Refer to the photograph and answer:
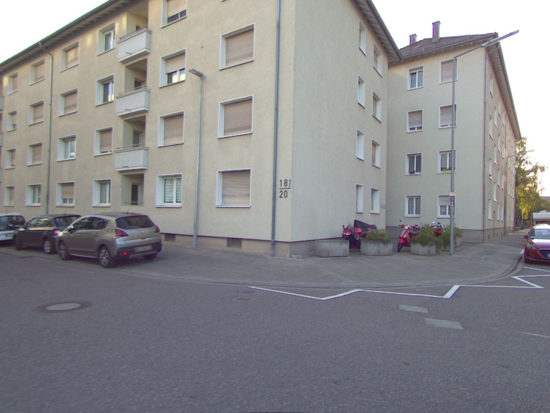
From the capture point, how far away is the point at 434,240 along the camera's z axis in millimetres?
14455

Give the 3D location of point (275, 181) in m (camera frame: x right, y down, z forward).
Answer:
(0.00, -0.86, 12.37)

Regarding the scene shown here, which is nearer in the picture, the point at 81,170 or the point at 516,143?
the point at 81,170

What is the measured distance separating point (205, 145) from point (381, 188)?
12.5 m

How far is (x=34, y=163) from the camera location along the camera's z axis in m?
23.3

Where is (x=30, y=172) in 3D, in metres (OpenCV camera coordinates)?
(-17.00, -2.23, 23.60)

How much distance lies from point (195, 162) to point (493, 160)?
1081 inches

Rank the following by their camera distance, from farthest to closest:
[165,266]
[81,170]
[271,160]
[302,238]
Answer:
1. [81,170]
2. [302,238]
3. [271,160]
4. [165,266]

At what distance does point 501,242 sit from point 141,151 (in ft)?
72.3

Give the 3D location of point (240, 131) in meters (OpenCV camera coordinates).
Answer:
(-1.38, -2.81, 13.37)

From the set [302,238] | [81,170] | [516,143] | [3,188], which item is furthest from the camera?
[516,143]

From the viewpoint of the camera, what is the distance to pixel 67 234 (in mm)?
11351

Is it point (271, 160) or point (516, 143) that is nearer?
point (271, 160)

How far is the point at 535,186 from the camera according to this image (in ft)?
194

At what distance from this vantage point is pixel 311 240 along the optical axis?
1370 centimetres

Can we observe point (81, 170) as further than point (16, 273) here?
Yes

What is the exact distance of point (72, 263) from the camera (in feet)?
34.5

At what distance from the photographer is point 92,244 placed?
419 inches

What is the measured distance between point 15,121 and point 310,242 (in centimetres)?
2489

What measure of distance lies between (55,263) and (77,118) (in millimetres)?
12992

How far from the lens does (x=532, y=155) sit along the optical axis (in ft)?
202

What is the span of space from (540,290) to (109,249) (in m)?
11.3

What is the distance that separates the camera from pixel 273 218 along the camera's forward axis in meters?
12.4
